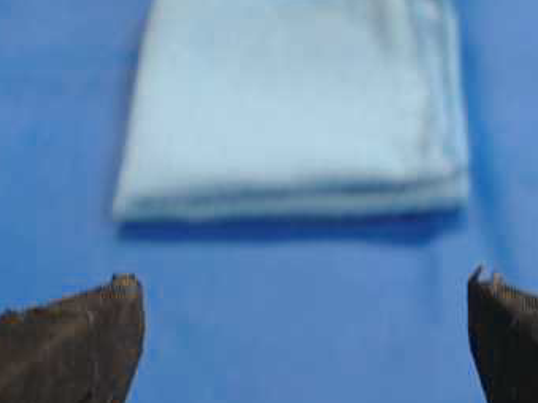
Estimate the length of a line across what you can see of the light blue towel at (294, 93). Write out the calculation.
Real size ≈ 14.7 cm
Edges: (131, 99), (461, 87)
Size in the image = √((461 − 131)² + (99 − 87)²) = 330 px
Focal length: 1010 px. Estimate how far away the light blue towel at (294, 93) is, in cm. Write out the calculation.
Distance = focal length × real size ÷ size in the image = 1010 × 14.7 ÷ 330 = 45.0 cm
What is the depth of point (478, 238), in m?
0.41
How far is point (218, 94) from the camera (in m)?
0.45
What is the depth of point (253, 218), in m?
0.42
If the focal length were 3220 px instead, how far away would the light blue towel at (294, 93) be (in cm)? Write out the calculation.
Distance = focal length × real size ÷ size in the image = 3220 × 14.7 ÷ 330 = 143.4 cm
